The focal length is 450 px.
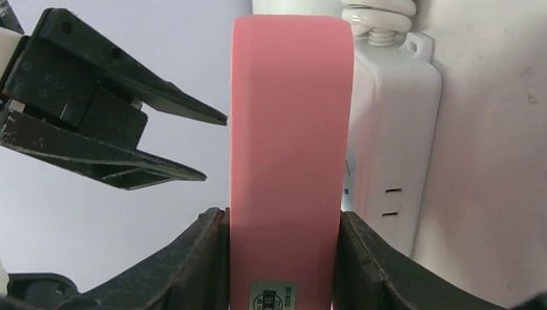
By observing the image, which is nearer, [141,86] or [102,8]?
[141,86]

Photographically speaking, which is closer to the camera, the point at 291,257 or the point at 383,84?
the point at 291,257

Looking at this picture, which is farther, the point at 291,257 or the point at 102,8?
the point at 102,8

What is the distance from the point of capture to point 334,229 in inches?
4.83

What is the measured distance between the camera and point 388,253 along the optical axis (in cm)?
10.0

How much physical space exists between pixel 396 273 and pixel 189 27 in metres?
0.76

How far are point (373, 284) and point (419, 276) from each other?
0.035 feet

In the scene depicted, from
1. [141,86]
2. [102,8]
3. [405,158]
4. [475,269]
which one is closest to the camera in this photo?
[475,269]

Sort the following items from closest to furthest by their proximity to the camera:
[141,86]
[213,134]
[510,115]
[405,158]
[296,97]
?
[296,97], [510,115], [405,158], [141,86], [213,134]

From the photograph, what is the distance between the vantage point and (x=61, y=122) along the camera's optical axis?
11.86 inches

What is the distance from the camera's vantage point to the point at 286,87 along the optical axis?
10.9 cm

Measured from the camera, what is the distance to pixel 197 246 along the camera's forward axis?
10.5 centimetres

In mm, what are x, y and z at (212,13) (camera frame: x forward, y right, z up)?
(788, -104, 245)

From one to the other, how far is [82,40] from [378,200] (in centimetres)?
21.0

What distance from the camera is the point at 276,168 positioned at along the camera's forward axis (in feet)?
0.38

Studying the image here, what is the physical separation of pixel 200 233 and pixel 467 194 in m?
0.11

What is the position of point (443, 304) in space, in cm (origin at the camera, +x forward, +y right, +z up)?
(7.0, 2.7, -2.4)

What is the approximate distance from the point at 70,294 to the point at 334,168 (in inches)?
19.64

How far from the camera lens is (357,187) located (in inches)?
7.73

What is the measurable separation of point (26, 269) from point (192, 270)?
2.923 feet

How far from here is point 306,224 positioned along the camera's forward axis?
121 mm

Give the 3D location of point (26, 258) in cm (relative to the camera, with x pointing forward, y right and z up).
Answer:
(83.6, -45.2, -19.0)

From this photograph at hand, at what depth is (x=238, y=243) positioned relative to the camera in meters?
0.12
